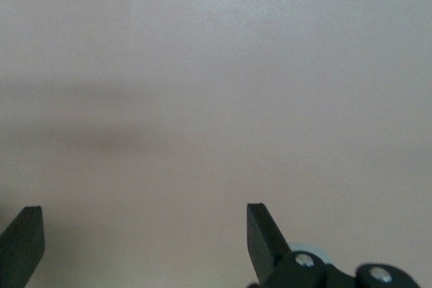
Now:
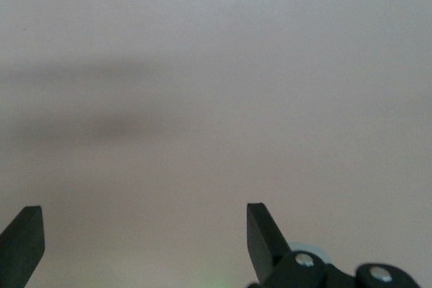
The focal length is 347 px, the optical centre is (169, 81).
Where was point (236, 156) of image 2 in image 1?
[249, 165]
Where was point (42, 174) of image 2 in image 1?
[60, 162]
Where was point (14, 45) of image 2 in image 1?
[52, 35]
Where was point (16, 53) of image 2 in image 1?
[52, 42]
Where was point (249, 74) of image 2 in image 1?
[270, 87]
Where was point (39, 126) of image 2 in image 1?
[64, 115]
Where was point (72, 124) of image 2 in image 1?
[96, 117]
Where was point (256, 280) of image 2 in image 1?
on the gripper
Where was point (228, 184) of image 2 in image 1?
[238, 191]
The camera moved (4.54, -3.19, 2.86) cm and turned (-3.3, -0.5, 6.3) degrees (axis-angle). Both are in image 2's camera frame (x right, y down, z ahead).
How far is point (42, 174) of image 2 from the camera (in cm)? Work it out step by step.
In image 1: (60, 162)
Lens distortion: small
Without the rotation = (60, 162) rotated by (3.3, 0.5, -6.3) degrees = (73, 152)
Shift in x = 73 - 42 = 31 px
Pixels from centre = 73 - 169 = -96 px
Depth = (focal length · move right - pixels from centre · move ahead) / shift = (347 · 4.54 - (-96) · 2.86) / 31 = (1575.38 - (-274.56)) / 31 = 1849.94 / 31 = 59.7 cm
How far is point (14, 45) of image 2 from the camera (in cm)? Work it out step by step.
In image 1: (52, 35)
Lens distortion: small
Without the rotation = (52, 35) rotated by (3.3, 0.5, -6.3) degrees = (49, 28)
Shift in x = 49 - 14 = 35 px
Pixels from centre = 49 - 169 = -120 px
Depth = (focal length · move right - pixels from centre · move ahead) / shift = (347 · 4.54 - (-120) · 2.86) / 35 = (1575.38 - (-343.2)) / 35 = 1918.58 / 35 = 54.8 cm
